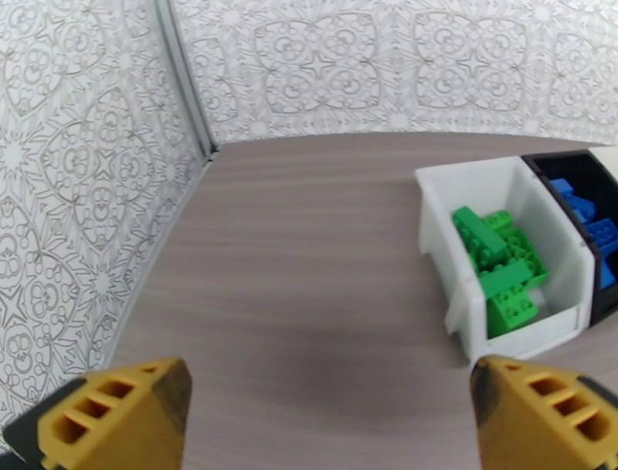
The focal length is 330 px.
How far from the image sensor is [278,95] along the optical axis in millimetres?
500

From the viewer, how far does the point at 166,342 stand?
0.28 metres

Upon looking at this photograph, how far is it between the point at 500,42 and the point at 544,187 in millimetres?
278

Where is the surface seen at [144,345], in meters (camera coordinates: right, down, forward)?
(-0.187, 0.125, 0.278)

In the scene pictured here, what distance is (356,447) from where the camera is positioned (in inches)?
7.65

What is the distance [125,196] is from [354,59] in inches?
15.53

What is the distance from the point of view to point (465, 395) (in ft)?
0.68

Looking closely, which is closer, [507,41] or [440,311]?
[440,311]

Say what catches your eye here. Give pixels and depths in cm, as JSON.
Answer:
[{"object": "wood-grain worktop", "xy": [310, 255], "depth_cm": 33.5}]

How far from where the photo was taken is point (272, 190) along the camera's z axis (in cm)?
42.4

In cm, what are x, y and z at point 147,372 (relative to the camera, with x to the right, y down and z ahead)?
(-4.9, 4.1, 7.2)

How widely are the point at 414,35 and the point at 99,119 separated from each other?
18.08 inches

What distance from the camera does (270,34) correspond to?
42.5cm

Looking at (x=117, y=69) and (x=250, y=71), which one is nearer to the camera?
(x=117, y=69)

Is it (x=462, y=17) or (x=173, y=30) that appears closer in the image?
(x=462, y=17)

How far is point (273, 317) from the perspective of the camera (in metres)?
0.29

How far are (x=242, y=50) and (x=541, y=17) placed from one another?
19.09 inches

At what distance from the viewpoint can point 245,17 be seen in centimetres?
40.4
